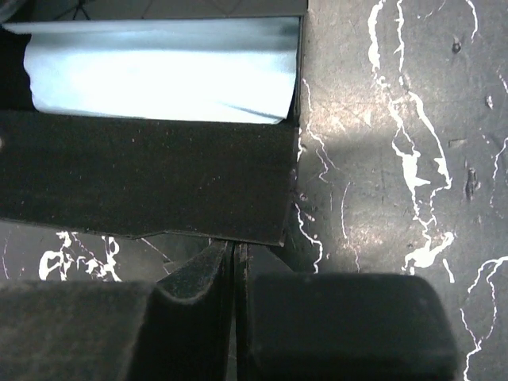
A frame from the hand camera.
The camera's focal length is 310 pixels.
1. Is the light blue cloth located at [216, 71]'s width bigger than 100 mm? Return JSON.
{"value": false}
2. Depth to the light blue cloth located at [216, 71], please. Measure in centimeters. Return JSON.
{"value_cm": 14.5}
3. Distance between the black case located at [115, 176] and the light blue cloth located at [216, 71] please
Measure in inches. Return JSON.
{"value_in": 2.8}
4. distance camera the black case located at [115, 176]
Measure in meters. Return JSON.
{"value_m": 0.155}
